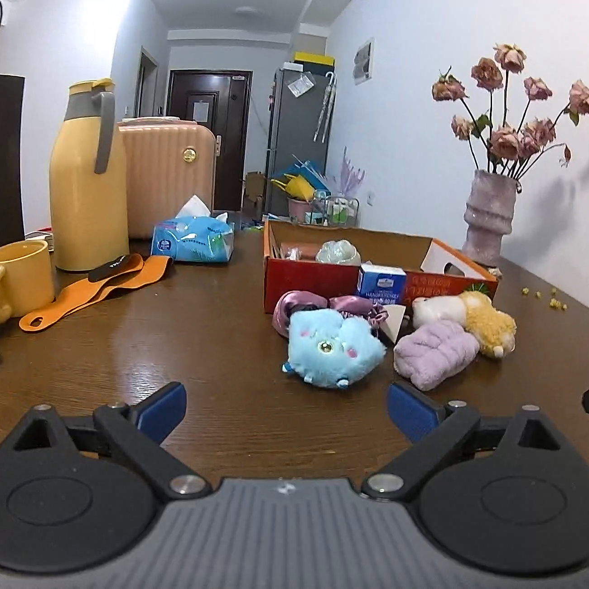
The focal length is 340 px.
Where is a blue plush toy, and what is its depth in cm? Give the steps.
Pixel: (333, 351)
Opposite edges: (288, 343), (385, 354)
Apparent size = √((385 − 288)² + (354 − 343)²) = 98 px
Actual size ≈ 8.9 cm
Depth = focal length × actual size ÷ apparent size = 340 × 8.9 ÷ 98 = 30.9 cm
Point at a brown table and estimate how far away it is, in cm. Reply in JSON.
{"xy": [208, 345], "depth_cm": 33.8}
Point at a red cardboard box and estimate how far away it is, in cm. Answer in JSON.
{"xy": [312, 281], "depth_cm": 39.5}
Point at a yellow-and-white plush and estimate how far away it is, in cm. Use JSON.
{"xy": [478, 320], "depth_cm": 35.8}
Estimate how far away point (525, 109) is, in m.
0.737
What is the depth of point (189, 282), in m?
0.475
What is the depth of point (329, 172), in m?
2.961
